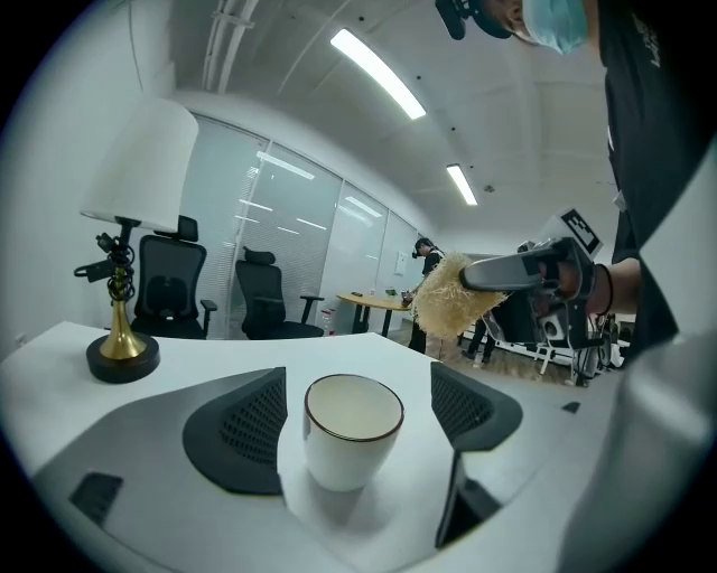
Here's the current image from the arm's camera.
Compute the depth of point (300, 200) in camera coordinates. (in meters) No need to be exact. Maybe 1.88 m.
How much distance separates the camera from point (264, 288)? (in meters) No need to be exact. The camera is 1.41 m from point (264, 288).
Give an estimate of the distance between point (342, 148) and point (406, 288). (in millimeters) Somewhere around 2944 mm.
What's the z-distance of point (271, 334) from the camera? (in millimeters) I'd estimate 1137 mm.
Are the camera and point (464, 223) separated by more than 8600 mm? No.
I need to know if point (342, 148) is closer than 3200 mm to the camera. Yes.
